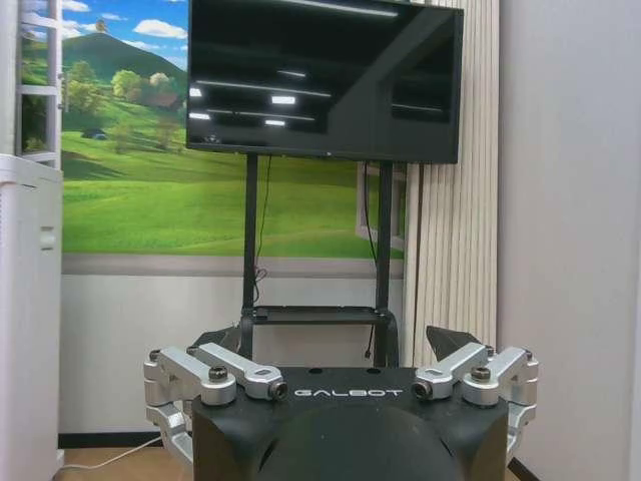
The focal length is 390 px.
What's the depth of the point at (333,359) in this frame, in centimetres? 164 cm
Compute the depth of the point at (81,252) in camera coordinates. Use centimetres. 151 cm
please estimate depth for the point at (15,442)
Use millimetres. 1060 mm
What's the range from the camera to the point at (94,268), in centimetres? 152 cm
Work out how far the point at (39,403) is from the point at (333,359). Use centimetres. 102 cm
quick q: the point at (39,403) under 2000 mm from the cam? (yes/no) yes
